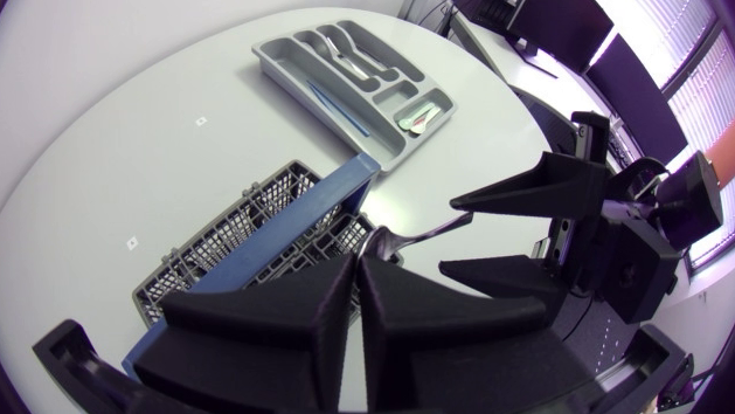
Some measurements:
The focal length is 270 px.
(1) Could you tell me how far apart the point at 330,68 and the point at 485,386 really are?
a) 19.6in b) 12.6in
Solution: a) 19.6in
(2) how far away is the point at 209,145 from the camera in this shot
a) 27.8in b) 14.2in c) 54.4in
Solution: b) 14.2in
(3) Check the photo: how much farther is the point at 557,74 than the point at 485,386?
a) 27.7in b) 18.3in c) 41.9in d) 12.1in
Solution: c) 41.9in
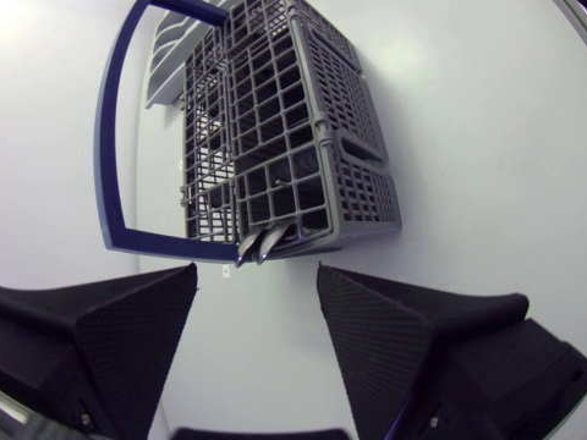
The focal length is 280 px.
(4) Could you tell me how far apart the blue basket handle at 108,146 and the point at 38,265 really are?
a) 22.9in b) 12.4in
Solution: a) 22.9in
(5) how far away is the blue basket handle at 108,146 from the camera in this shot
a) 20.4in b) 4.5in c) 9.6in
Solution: b) 4.5in
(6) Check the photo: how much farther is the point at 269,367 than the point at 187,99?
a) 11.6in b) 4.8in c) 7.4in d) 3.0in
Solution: d) 3.0in
